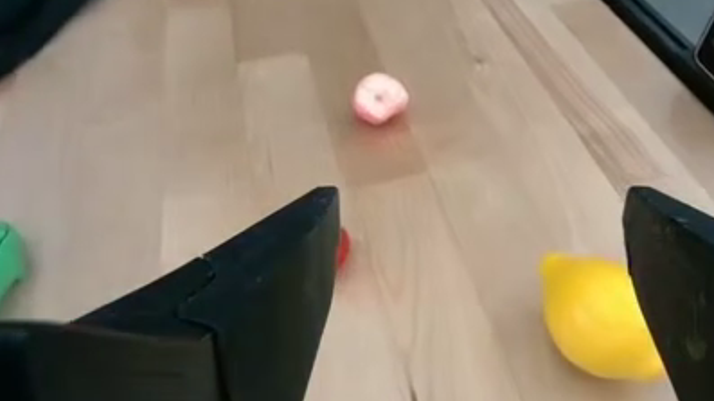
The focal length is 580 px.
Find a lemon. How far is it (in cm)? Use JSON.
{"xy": [597, 317], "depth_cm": 22.4}
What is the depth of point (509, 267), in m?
0.28
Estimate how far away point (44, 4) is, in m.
0.42
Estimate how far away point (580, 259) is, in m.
0.25
